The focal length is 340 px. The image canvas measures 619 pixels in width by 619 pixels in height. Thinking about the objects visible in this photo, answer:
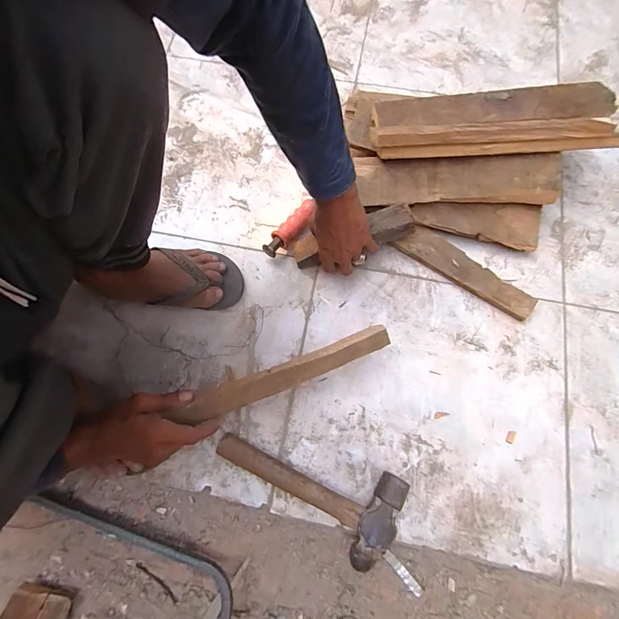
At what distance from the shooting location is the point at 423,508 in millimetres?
467

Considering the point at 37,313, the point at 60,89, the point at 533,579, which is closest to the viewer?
the point at 60,89

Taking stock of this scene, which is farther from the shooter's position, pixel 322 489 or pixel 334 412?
pixel 334 412

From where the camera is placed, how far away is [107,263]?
40.6 centimetres

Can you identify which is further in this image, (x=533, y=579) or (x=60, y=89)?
(x=533, y=579)

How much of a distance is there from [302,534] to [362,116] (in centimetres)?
63.5

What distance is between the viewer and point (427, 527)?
1.510ft

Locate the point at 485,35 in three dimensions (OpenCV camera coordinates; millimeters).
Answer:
(378, -590, 730)

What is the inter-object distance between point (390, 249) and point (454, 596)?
0.50 m

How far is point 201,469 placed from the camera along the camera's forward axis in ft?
1.58

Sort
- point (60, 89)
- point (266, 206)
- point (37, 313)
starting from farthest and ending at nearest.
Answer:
point (266, 206) > point (37, 313) > point (60, 89)

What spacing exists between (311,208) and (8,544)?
0.66 meters

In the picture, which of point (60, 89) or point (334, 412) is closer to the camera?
point (60, 89)

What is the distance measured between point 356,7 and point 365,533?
1.02 m

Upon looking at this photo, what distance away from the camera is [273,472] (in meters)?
0.46

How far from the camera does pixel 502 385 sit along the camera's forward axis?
511mm

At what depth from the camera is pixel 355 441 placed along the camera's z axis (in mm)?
489

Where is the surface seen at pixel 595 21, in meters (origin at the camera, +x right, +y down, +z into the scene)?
(0.621, -0.625, 0.737)

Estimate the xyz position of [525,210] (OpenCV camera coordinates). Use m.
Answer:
(0.347, -0.159, 0.545)

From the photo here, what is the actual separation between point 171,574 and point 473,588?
408mm

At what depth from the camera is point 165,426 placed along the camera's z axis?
1.344 feet

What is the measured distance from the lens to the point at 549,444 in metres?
0.48

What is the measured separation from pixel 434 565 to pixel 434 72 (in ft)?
2.85
